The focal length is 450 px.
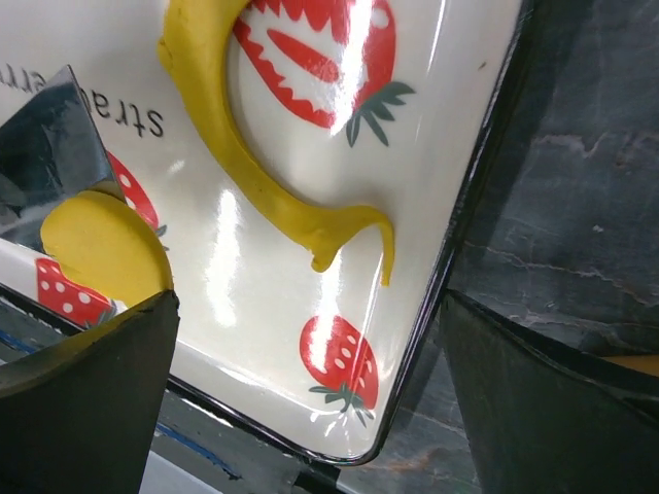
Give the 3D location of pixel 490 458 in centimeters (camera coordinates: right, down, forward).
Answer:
(3.9, 5.2, 10.9)

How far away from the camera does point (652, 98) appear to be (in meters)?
0.108

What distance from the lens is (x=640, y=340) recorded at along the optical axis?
142 millimetres

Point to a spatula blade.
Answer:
(32, 144)

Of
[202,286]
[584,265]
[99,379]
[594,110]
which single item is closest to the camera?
[99,379]

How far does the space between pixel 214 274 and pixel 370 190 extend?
9.9 centimetres

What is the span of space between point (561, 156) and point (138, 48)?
0.478 ft

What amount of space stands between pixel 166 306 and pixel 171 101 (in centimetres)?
8.0

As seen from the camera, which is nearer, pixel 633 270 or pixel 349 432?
pixel 633 270

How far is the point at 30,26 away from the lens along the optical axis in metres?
0.176

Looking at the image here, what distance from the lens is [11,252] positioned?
0.299 m

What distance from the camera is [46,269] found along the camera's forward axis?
0.955 ft

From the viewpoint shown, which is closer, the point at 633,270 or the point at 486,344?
the point at 486,344

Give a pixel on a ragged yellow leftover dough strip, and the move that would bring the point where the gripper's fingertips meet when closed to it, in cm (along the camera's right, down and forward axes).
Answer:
(228,133), offset (-2.9, -5.8, 0.6)

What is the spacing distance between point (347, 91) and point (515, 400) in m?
0.095

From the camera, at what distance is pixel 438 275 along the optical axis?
154 mm

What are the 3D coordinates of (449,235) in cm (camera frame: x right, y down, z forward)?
(3.8, -0.4, 14.4)

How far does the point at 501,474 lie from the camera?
4.02 inches

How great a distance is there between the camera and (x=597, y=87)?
0.365 ft

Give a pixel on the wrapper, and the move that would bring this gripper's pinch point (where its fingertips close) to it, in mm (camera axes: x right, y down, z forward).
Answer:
(105,247), offset (-66, -18, -7)
